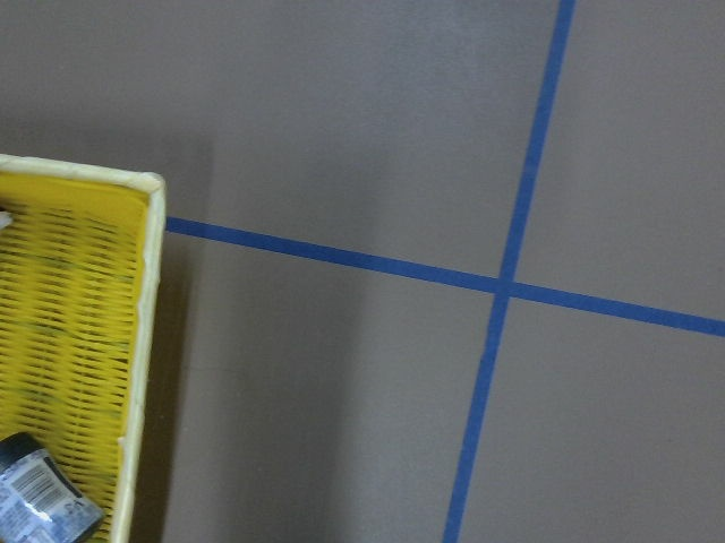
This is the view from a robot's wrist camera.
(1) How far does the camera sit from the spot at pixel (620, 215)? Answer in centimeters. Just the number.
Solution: 35.4
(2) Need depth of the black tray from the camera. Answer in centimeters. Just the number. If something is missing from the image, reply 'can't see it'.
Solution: can't see it
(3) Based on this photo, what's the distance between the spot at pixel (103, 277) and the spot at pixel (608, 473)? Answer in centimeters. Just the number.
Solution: 36.5
